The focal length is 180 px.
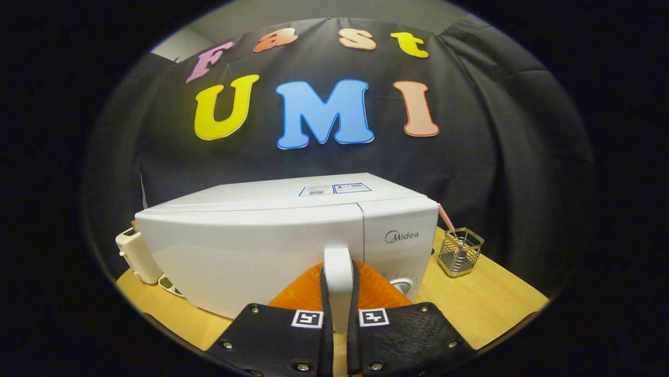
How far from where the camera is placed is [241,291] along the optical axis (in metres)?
0.14

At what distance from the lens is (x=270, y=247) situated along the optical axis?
13.1cm

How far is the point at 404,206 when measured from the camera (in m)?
0.14

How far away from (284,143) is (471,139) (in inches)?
27.88

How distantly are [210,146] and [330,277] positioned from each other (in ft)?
2.27

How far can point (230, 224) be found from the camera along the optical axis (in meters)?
0.13

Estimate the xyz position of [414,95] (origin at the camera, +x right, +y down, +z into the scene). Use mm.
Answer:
(303, -418, 542)

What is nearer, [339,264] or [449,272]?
[339,264]

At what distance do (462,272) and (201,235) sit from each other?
0.47m

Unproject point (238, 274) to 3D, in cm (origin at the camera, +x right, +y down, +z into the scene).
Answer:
(-9.7, 9.6, 13.6)

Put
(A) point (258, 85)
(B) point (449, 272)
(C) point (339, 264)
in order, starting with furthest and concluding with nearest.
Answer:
(A) point (258, 85) → (B) point (449, 272) → (C) point (339, 264)

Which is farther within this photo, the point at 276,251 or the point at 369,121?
the point at 369,121

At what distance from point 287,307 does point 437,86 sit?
2.838 feet

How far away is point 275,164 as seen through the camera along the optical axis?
0.56 m

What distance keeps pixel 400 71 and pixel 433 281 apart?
83.4cm

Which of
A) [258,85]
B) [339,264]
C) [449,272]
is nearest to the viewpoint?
[339,264]

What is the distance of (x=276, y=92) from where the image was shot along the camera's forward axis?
53.2cm

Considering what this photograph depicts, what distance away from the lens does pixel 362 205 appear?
14.4 centimetres

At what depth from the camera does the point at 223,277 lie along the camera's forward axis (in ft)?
0.45

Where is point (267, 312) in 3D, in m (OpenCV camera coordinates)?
(-0.036, 0.072, 0.063)

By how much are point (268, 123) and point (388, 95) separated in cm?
44.8

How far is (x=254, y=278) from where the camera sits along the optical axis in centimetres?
13.7

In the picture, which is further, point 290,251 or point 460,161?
point 460,161
